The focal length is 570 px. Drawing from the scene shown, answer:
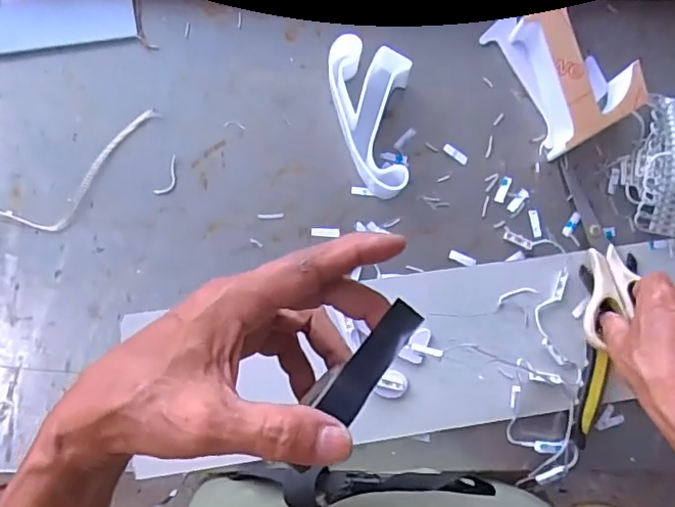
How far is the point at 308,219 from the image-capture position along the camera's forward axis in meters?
0.521

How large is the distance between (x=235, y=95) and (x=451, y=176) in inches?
8.38

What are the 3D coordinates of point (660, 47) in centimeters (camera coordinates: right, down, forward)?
(31.2, -19.9, 54.3)

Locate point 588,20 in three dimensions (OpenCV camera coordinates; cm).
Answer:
(24.6, -22.8, 55.3)

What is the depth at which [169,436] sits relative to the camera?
0.239 m

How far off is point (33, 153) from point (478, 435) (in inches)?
20.88

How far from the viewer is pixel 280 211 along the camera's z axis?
1.713 feet

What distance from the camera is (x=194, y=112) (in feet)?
1.725

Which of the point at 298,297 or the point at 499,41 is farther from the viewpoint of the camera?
the point at 499,41

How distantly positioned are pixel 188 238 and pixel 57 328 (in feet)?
0.441

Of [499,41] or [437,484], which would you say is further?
[499,41]

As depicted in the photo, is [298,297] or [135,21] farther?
[135,21]

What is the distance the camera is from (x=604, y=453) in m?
1.264

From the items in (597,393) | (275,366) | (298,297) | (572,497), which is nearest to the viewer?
(298,297)

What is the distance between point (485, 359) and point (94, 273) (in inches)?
13.92

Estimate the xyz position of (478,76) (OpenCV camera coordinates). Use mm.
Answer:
(134, -168, 540)

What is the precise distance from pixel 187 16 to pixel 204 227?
200 millimetres

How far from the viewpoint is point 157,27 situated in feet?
1.765

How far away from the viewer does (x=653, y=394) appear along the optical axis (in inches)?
15.33

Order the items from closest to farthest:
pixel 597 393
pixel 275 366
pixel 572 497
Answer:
pixel 275 366, pixel 597 393, pixel 572 497

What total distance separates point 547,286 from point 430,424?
0.536 ft

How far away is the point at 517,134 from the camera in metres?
0.537

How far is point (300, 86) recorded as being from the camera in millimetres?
532
